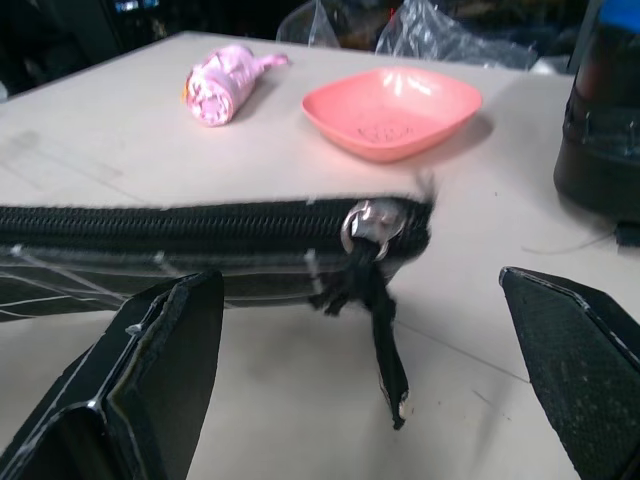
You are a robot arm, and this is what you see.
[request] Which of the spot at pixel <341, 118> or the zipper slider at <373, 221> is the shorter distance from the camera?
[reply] the zipper slider at <373, 221>
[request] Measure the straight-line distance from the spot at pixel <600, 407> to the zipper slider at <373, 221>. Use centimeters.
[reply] 5.2cm
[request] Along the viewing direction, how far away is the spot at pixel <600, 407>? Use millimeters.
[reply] 66mm
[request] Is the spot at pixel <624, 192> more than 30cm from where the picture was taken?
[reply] nope
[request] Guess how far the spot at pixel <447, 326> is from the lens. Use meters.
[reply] 0.206m
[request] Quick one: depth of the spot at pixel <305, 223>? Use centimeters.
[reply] 8.8cm
